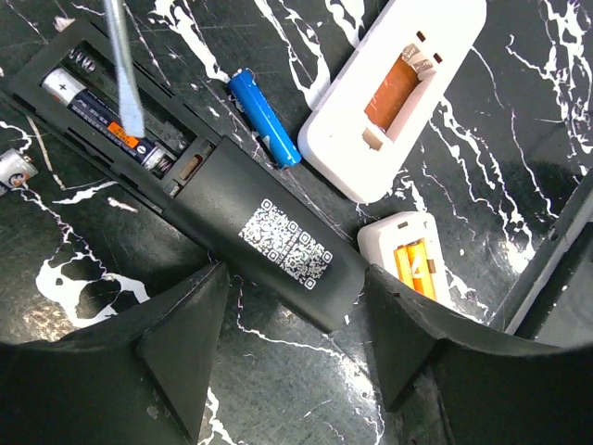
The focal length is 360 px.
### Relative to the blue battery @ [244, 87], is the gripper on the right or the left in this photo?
Right

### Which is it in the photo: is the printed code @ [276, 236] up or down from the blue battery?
Down

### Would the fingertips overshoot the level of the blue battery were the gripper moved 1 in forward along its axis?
No

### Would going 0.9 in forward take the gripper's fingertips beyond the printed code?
Yes

